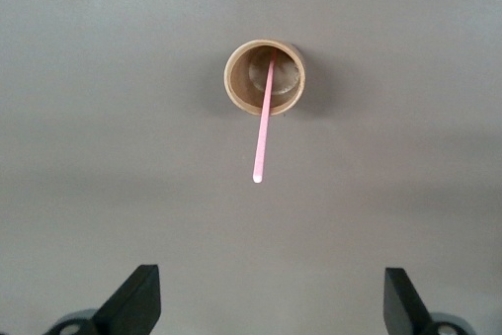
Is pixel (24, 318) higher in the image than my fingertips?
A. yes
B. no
B. no

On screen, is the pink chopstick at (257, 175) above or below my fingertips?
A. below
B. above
B. above

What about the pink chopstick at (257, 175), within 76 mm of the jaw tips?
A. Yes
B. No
B. No

